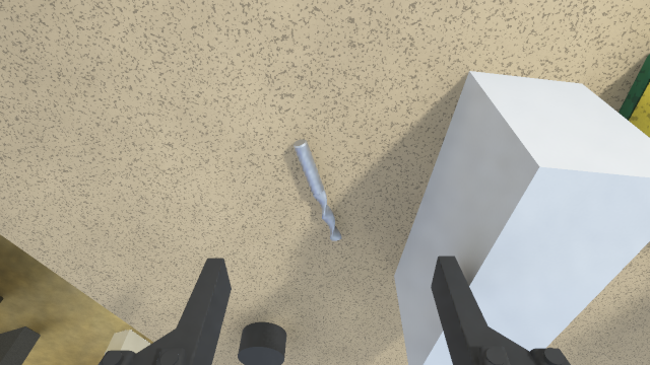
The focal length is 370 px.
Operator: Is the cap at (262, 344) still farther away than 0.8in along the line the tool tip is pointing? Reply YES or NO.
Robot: YES
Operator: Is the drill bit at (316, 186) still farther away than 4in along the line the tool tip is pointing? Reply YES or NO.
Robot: NO
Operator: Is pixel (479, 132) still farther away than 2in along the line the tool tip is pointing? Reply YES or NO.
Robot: NO
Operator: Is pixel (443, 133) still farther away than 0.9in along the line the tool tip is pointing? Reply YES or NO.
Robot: YES
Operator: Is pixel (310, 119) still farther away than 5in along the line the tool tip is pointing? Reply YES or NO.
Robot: NO
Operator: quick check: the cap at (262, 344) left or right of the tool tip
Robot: Left for the cap at (262, 344).
